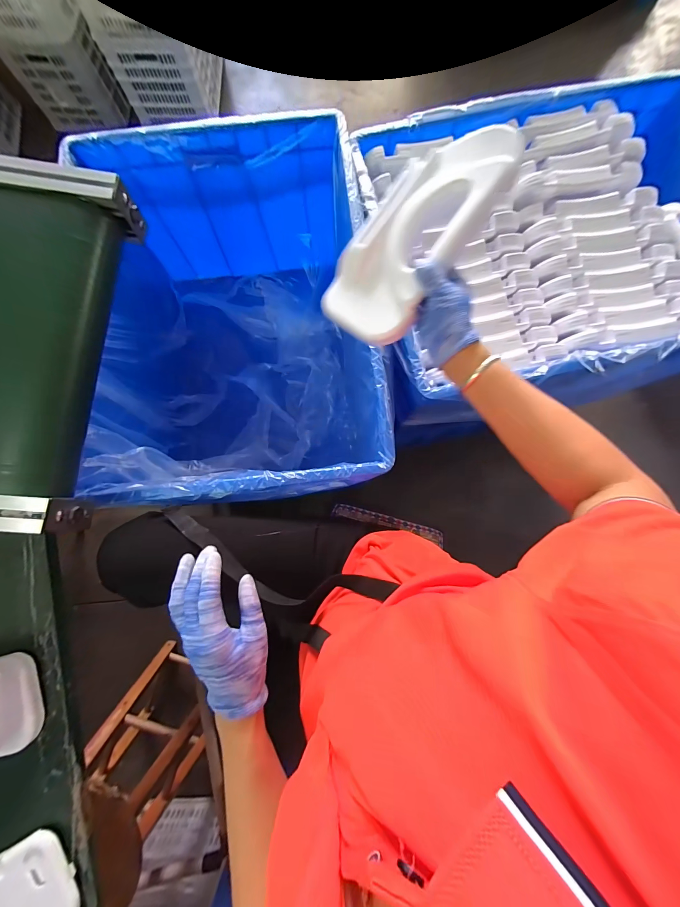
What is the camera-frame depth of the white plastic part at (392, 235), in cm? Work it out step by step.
Edge pixels: (506, 124), (351, 335)
Real span parallel to the image plane: about 31.3 cm
Apparent span = sqrt((506 - 351)^2 + (335 - 124)^2) = 262 px
Focal length: about 300 px
Distance from the camera = focal length * real span / apparent span = 300 * 31.3 / 262 = 35.8 cm
